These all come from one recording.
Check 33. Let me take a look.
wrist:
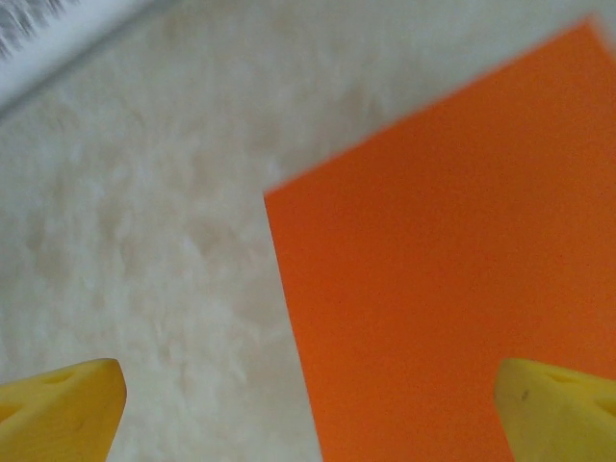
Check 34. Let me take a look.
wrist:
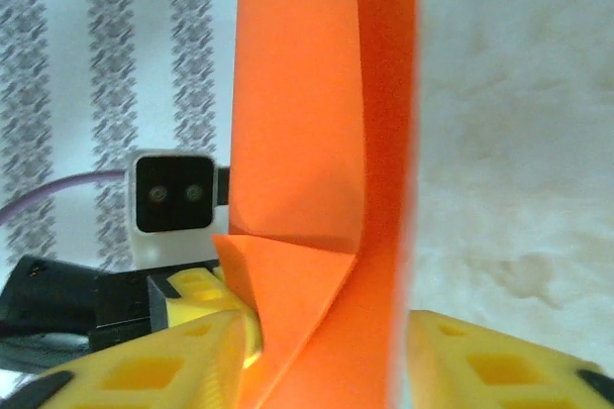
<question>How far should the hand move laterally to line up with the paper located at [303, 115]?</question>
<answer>0.7cm left</answer>
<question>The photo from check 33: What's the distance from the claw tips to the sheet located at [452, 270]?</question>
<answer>around 11.5cm</answer>
